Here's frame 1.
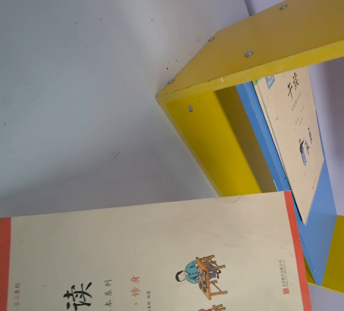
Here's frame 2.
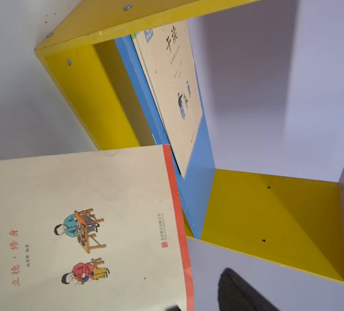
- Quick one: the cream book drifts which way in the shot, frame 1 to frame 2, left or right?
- Left.
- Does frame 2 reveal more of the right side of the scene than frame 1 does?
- Yes.
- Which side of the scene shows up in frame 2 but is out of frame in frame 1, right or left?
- Right.
